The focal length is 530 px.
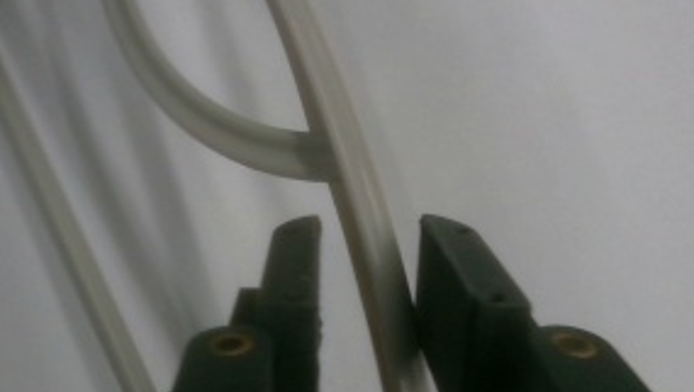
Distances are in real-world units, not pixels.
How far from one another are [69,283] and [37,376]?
31 mm

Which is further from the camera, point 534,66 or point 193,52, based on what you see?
point 534,66

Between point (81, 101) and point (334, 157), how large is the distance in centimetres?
13.6

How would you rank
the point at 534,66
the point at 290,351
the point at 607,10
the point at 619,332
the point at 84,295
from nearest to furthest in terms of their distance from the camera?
the point at 290,351
the point at 84,295
the point at 619,332
the point at 534,66
the point at 607,10

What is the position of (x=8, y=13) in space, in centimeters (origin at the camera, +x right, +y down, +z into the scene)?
(-12.1, -6.5, 18.6)

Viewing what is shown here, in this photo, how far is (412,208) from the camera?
0.703ft

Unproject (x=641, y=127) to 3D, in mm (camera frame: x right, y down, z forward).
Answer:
(140, -32, 261)

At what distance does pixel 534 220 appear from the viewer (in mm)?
230

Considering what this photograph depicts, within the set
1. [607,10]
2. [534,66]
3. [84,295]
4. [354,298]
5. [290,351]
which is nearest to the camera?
[290,351]

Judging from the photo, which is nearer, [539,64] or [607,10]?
[539,64]

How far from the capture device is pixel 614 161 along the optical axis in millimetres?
251

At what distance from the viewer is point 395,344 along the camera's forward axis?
85mm

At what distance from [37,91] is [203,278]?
0.088m

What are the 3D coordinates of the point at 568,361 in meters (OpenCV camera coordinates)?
(0.026, 0.020, 0.063)

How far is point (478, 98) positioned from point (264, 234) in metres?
0.113

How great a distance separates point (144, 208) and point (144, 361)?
53 millimetres

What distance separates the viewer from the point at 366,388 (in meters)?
0.191

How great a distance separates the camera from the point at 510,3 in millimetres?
255

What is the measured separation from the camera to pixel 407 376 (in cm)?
8.5

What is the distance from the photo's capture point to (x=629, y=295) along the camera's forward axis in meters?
0.235

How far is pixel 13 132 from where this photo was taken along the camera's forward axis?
177 millimetres

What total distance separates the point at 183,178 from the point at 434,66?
11.7 cm

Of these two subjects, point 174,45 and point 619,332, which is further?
point 619,332
